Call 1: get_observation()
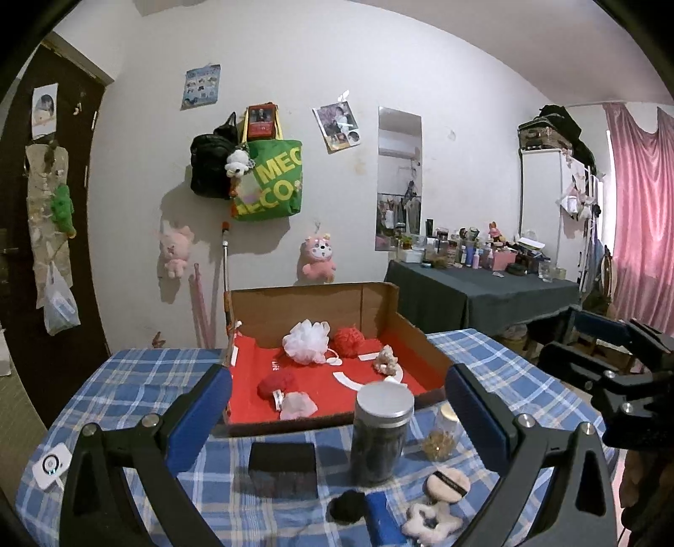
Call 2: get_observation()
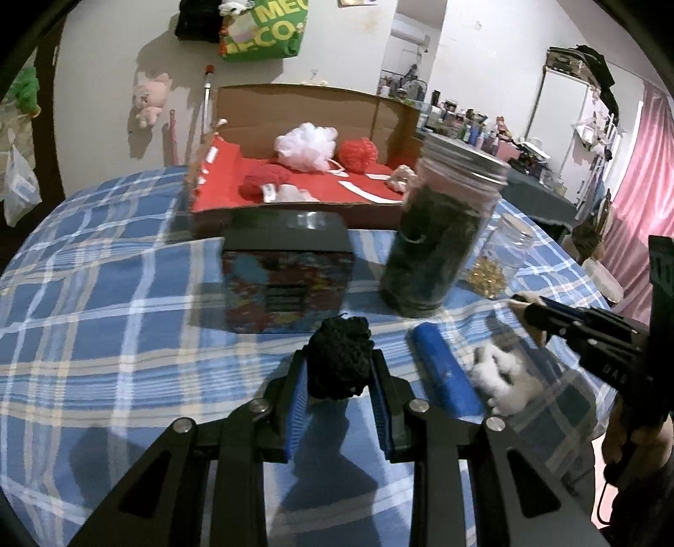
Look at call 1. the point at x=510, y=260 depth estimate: 4.6 feet
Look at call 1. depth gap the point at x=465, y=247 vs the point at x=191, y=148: 1.9 feet
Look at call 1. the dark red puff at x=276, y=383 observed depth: 1.3 feet
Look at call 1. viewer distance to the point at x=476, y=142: 4.7 feet
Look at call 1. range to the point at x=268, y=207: 3.6 feet
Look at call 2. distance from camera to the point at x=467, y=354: 0.6 feet
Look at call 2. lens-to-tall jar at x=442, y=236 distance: 0.5 feet
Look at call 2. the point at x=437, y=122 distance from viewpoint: 3.4 feet
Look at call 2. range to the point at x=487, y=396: 0.5 feet
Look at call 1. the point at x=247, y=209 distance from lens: 3.5 feet
